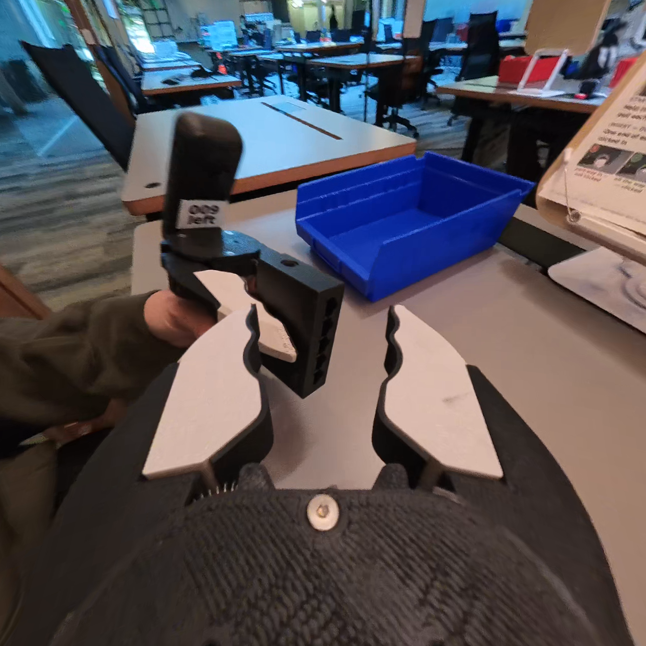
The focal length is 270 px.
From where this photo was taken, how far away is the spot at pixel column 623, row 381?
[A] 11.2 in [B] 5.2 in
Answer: [A] 11.2 in
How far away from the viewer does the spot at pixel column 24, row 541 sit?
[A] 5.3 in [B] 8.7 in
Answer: [B] 8.7 in
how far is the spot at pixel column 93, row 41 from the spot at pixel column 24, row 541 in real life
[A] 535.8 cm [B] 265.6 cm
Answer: [A] 535.8 cm
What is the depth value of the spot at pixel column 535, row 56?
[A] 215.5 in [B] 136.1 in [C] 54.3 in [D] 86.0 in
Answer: [C] 54.3 in
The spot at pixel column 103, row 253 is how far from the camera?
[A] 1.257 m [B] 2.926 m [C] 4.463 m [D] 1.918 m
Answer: [D] 1.918 m
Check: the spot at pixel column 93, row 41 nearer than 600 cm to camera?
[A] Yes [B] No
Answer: [A] Yes
